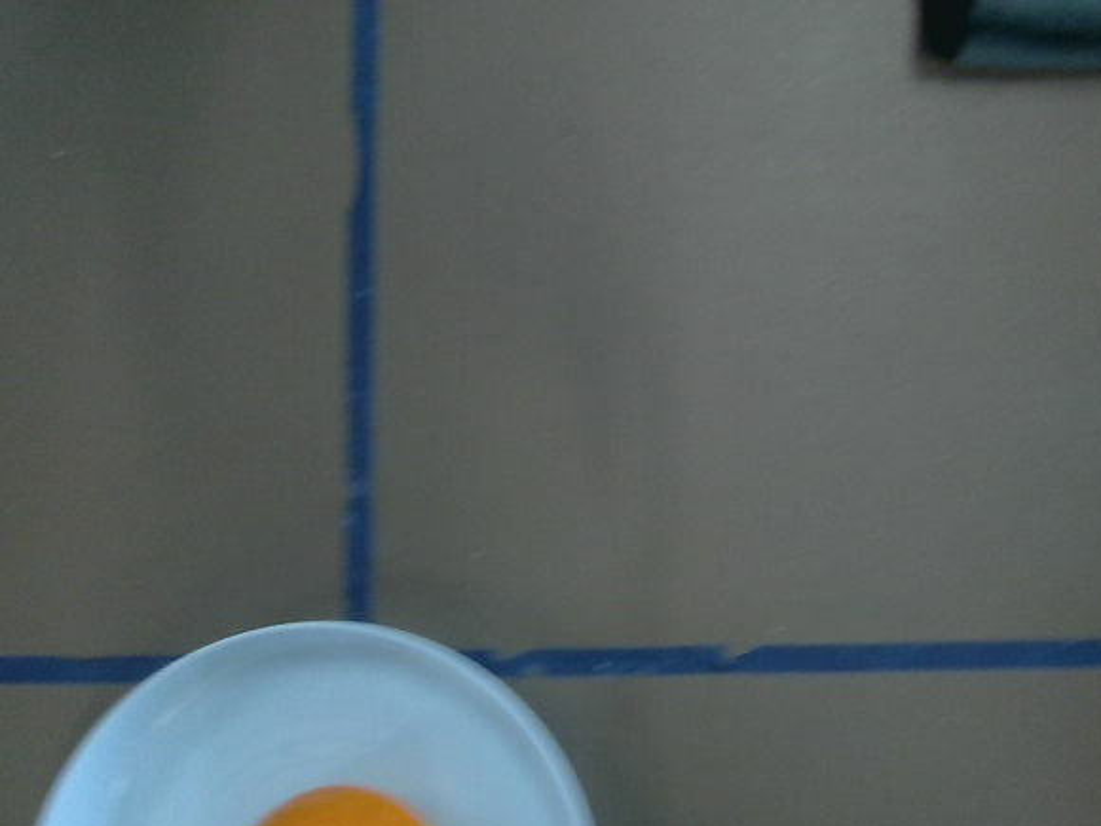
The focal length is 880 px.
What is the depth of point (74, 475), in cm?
32.7
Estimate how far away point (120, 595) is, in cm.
32.4
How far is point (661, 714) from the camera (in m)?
0.324
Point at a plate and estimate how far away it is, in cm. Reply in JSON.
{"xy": [272, 713], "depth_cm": 32.1}
